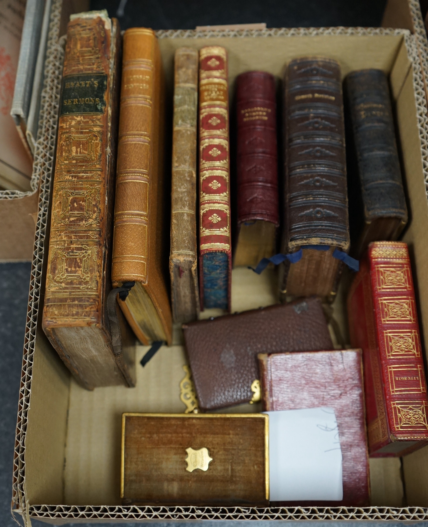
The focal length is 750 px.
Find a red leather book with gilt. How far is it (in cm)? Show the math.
Location: (214, 178)
Endpoints: (211, 46), (216, 307)
Apparent size = sqrt((216 - 211)^2 + (307 - 46)^2) = 261 px
Real size: about 17.6 cm
Distance = focal length * real size / apparent size = 750 * 17.6 / 261 = 50.6 cm
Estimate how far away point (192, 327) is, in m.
0.536
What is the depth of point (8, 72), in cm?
54.8
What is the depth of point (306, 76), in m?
0.530
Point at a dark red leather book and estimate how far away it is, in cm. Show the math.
Location: (256, 167)
Endpoints: (256, 71), (256, 264)
Apparent size = 264 - 71 = 193 px
Real size: about 13.7 cm
Distance = focal length * real size / apparent size = 750 * 13.7 / 193 = 53.2 cm
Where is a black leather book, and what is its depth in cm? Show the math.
Location: (372, 161)
Endpoints: (368, 69), (377, 240)
Apparent size = sqrt((377 - 368)^2 + (240 - 69)^2) = 171 px
Real size: about 12.1 cm
Distance = focal length * real size / apparent size = 750 * 12.1 / 171 = 53.1 cm
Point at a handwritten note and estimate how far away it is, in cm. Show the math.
Location: (304, 455)
Endpoints: (302, 410), (307, 499)
Apparent size = sqrt((307 - 302)^2 + (499 - 410)^2) = 89 px
Real size: about 6.1 cm
Distance = focal length * real size / apparent size = 750 * 6.1 / 89 = 51.4 cm
